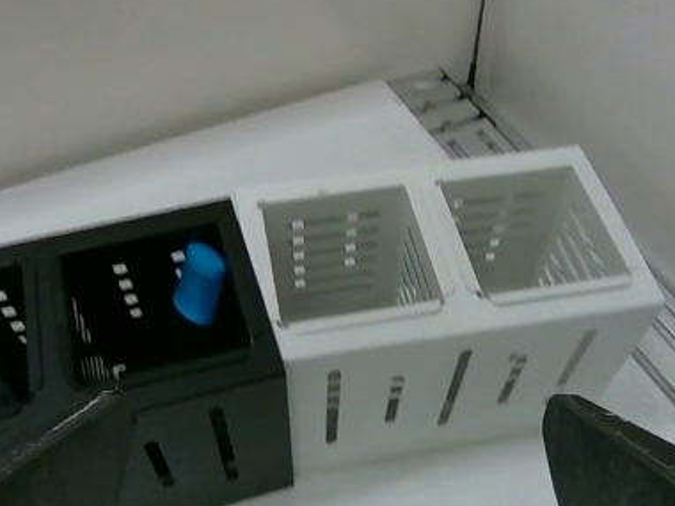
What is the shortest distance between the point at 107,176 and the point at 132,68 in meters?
0.084

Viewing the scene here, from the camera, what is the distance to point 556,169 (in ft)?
1.229

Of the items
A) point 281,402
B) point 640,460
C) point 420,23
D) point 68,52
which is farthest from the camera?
point 420,23

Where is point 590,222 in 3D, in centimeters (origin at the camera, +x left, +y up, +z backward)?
(-13.0, 1.5, -36.1)

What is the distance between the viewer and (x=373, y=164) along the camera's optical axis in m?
0.562

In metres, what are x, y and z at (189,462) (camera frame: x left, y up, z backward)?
(0.070, -0.099, -0.322)

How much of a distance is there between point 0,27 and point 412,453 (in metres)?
0.372

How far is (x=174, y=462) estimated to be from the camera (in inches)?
12.50

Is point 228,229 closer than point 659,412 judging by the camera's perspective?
Yes

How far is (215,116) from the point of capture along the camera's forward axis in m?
0.586

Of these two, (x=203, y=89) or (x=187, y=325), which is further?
(x=203, y=89)

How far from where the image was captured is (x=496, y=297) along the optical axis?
31.7cm

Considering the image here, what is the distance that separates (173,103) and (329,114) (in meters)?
0.129

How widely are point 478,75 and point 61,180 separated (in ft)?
1.300

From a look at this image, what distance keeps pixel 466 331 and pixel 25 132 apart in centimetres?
37.3

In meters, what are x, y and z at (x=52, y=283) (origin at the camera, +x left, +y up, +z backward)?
(0.128, -0.014, -0.313)

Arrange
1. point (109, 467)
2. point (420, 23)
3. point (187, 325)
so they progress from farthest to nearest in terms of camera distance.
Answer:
1. point (420, 23)
2. point (187, 325)
3. point (109, 467)

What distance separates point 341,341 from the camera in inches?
11.85

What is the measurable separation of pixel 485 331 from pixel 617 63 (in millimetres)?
321

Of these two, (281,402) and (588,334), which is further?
(588,334)

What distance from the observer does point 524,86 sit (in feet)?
2.102

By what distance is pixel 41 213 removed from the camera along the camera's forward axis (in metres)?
0.517

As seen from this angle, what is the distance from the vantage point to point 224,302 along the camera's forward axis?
348mm
